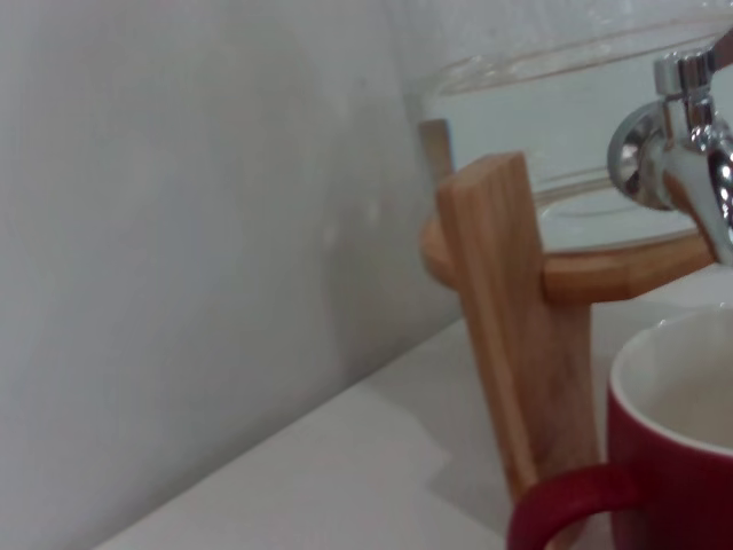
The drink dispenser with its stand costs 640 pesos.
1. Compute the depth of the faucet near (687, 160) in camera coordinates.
around 19.0 cm
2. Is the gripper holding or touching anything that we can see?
No gripper is visible, so can't tell
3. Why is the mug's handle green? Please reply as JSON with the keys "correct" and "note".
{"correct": false, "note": "The mug's handle is red, not green."}
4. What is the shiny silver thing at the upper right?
A metal tap
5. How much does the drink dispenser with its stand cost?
640 pesos
